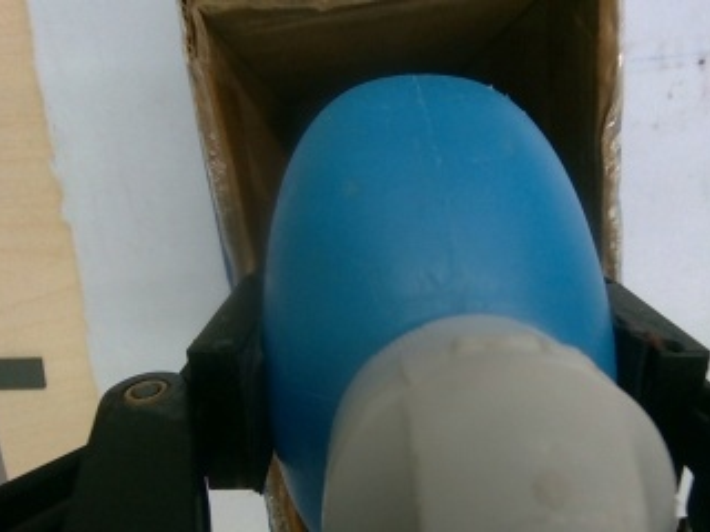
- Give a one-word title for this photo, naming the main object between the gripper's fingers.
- Bottle
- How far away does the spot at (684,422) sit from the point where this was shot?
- ~7.4 cm
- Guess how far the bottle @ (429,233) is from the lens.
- ~7.2 cm
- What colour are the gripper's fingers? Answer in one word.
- Black
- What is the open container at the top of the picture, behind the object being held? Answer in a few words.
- A cardboard box
